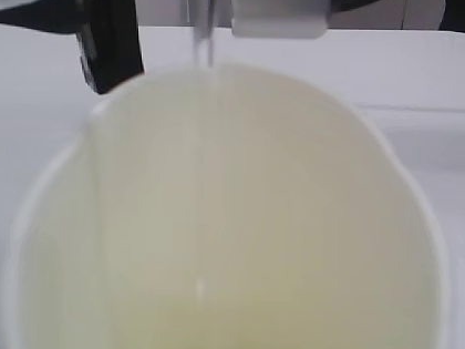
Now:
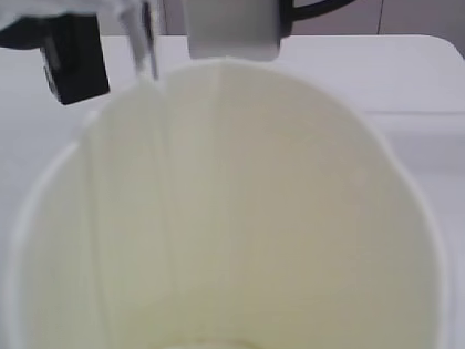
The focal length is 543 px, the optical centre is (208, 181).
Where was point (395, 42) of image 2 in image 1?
[428, 39]
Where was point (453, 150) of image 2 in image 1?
out of view
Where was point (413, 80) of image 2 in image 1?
[444, 77]
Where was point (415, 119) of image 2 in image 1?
[445, 116]
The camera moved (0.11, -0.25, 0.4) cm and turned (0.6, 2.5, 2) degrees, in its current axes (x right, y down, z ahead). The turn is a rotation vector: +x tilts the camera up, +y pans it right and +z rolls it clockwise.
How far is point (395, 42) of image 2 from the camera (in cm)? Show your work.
Same point in image 1: (428, 39)
Lens distortion: small
Without the rotation = (428, 39) rotated by (-0.6, -2.5, -2) degrees = (395, 40)
Disparity in y = 40 − 42 = -2 px, too small to triangulate
Depth ≈ 50.1 cm
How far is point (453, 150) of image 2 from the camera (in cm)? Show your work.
Same point in image 1: out of view, so can't triangulate
Depth ≈ 34.4 cm
